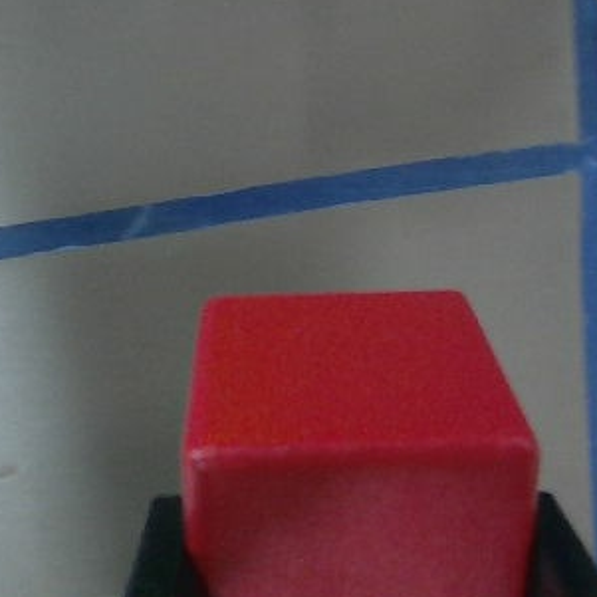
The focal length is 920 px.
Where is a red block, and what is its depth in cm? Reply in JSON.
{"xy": [361, 445], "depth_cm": 12.9}
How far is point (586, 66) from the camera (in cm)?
27.3
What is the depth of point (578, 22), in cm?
27.1
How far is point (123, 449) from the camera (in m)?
0.288
